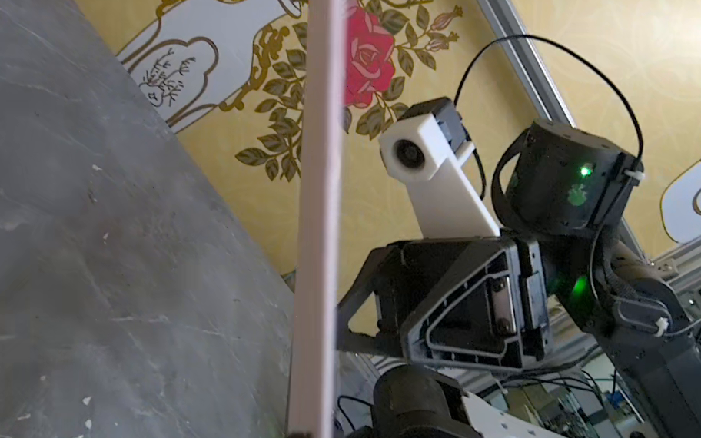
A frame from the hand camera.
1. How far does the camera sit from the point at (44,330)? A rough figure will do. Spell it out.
Thirty centimetres
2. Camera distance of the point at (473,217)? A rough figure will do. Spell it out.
Thirty-one centimetres
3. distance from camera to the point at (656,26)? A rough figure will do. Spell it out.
Sixty-seven centimetres
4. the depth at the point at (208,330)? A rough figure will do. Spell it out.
Forty-six centimetres
